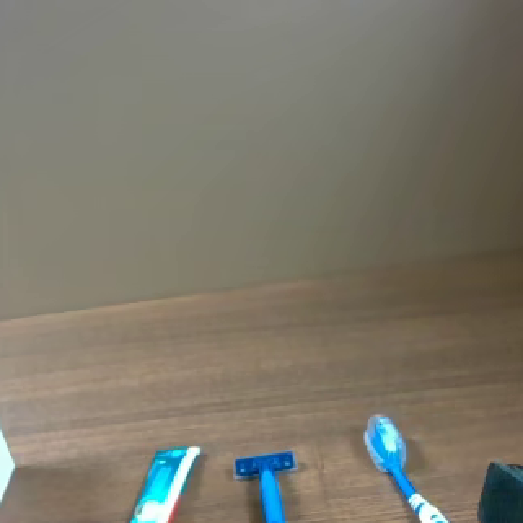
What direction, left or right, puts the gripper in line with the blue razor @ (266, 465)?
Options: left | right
right
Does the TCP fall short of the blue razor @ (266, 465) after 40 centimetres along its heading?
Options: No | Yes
No
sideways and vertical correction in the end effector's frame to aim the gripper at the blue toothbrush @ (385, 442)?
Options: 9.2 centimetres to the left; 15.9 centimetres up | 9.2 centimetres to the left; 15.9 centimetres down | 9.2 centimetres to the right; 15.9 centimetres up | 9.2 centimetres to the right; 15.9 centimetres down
9.2 centimetres to the right; 15.9 centimetres down
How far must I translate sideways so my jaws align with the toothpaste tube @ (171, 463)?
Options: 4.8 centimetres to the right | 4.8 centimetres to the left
4.8 centimetres to the left
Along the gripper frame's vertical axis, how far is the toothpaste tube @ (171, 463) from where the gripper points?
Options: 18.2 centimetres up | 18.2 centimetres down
18.2 centimetres down
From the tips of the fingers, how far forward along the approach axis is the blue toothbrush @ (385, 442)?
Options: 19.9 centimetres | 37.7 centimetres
19.9 centimetres
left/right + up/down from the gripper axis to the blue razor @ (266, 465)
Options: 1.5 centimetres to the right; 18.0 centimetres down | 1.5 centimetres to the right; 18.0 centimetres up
1.5 centimetres to the right; 18.0 centimetres down
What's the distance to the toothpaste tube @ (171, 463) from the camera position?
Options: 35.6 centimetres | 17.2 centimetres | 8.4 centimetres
35.6 centimetres
